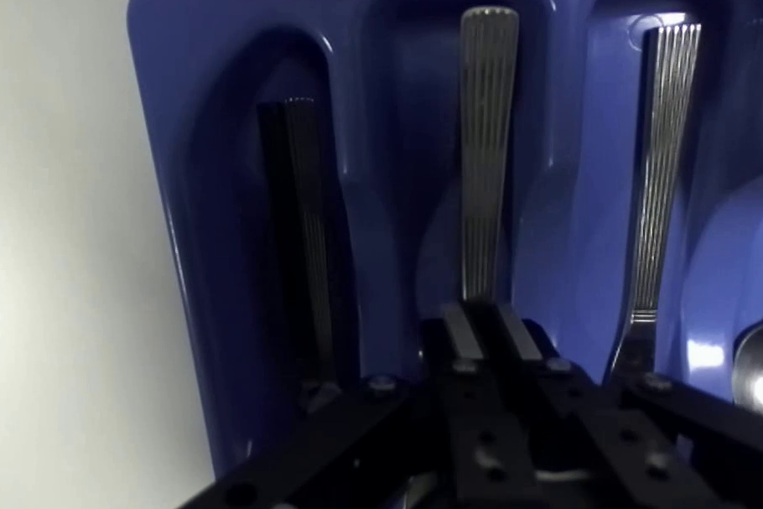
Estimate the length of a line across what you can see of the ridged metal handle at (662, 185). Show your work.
Real size ≈ 11.1 cm
Endpoints: (654, 322), (673, 26)
Apparent size = sqrt((673 - 654)^2 + (322 - 26)^2) = 297 px
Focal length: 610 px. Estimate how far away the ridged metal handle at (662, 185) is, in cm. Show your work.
Depth = focal length * real size / apparent size = 610 * 11.1 / 297 = 22.8 cm
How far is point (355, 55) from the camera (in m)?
0.196
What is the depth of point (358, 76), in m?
0.199
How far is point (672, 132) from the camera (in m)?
0.219
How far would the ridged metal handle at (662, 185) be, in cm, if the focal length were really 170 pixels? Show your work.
Depth = focal length * real size / apparent size = 170 * 11.1 / 297 = 6.4 cm
